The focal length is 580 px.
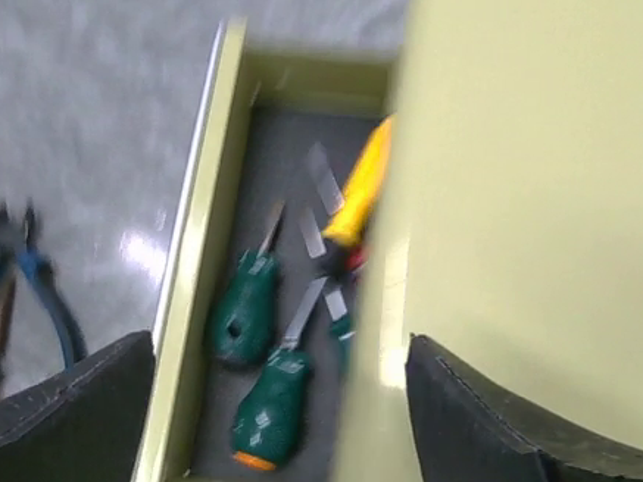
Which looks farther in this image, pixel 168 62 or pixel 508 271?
pixel 168 62

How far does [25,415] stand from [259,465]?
204 millimetres

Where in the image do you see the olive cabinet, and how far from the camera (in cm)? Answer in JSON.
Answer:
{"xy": [551, 221], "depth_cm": 22.7}

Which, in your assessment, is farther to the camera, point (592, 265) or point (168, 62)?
point (168, 62)

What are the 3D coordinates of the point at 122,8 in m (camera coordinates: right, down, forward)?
(-0.161, -0.189, 0.472)

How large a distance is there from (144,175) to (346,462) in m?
0.29

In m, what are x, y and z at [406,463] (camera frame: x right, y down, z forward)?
(0.030, 0.079, 0.203)

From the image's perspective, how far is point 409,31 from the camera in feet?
0.87

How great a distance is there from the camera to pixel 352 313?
1.029 feet

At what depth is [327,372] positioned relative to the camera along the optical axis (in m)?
0.31

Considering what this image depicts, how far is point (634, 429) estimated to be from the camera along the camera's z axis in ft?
0.66

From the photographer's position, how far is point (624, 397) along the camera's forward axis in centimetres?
20.4

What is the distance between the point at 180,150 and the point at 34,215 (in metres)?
0.12

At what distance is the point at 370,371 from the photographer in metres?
0.21

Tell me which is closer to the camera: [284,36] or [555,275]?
[555,275]

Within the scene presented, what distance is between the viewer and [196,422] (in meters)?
0.30

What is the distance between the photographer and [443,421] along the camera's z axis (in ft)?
0.35

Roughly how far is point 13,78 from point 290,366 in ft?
1.10
